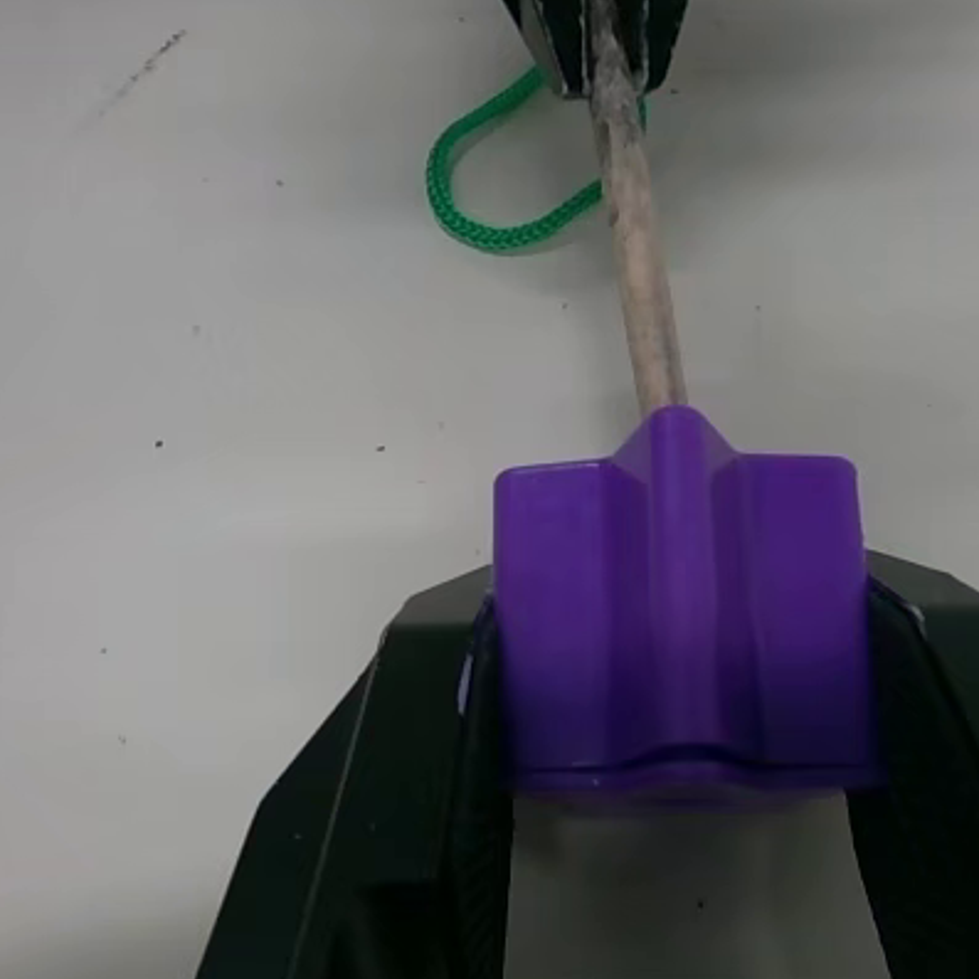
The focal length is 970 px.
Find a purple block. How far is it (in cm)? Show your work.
Pixel: (679, 573)
Edge pixels: (499, 618), (863, 593)
Size in the image = √((863 − 499)² + (618 − 593)²) = 365 px
Real size ≈ 3.0 cm
Distance = focal length × real size ÷ size in the image = 970 × 3.0 ÷ 365 = 8.0 cm
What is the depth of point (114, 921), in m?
0.085
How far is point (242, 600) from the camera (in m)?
0.098
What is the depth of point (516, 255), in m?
0.118
